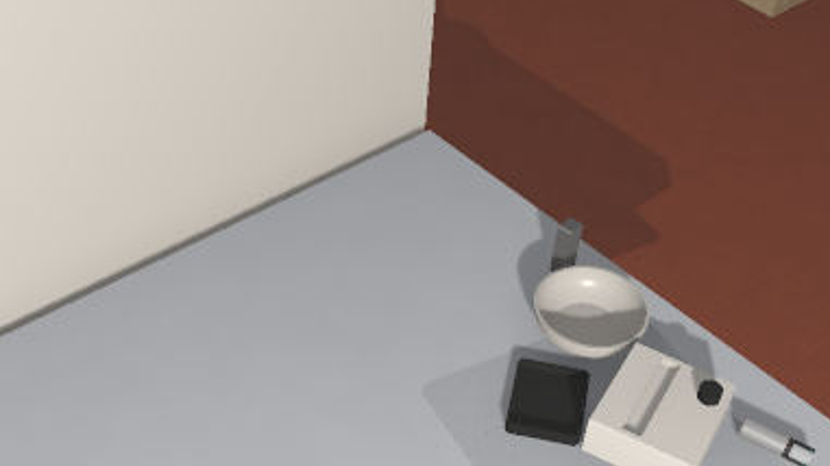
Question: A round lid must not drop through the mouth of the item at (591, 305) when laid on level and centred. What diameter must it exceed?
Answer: Roughly 11 cm

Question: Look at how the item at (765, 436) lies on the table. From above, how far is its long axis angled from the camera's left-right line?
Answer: Roughly 33°

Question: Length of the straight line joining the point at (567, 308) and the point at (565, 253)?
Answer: Roughly 6 cm

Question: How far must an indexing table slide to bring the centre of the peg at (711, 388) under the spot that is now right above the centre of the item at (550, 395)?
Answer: Roughly 15 cm

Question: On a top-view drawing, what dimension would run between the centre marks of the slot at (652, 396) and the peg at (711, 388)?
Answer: Roughly 5 cm

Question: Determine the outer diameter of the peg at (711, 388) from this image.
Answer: Roughly 2 cm

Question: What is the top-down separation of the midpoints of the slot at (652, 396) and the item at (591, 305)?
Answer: Roughly 13 cm

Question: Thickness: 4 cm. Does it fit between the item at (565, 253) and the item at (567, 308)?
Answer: No

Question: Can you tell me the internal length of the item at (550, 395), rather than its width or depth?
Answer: Roughly 8 cm

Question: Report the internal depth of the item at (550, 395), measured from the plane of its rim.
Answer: Roughly 1 cm

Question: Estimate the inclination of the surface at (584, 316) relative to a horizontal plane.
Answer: Roughly 0°

